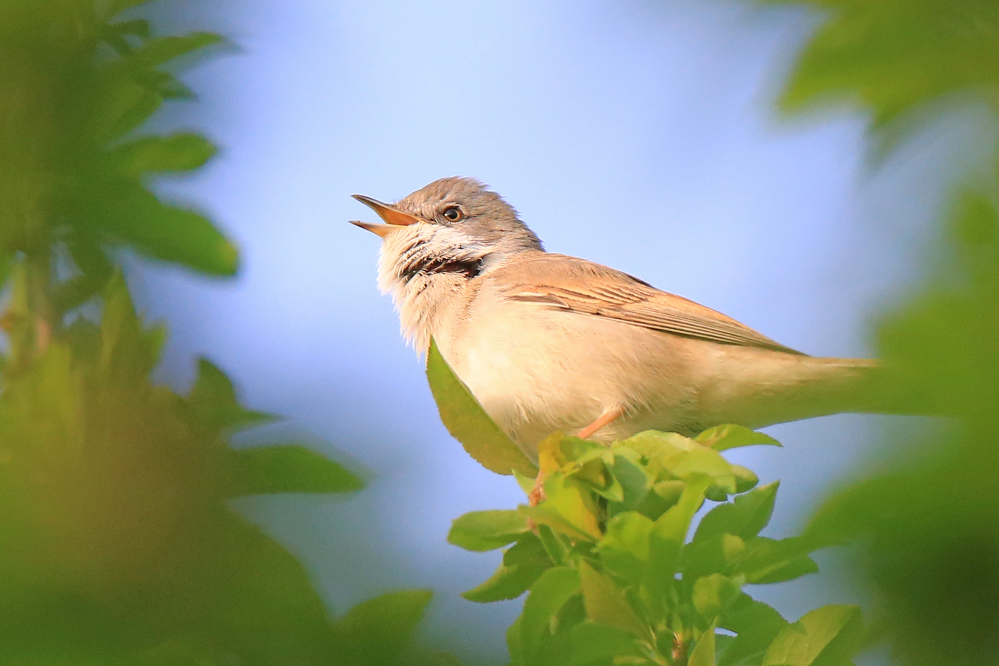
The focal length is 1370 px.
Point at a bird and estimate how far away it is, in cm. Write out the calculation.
Location: (583, 333)
Edges: (351, 221), (878, 409)
Size in pixels = sqrt((878 - 351)**2 + (409 - 221)**2) = 560 px
Real size ~ 11.7 cm
Distance from the camera = focal length * real size / size in pixels = 1370 * 11.7 / 560 = 28.6 cm
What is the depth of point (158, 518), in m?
0.144
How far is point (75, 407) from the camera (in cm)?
14.9
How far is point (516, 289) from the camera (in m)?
0.301
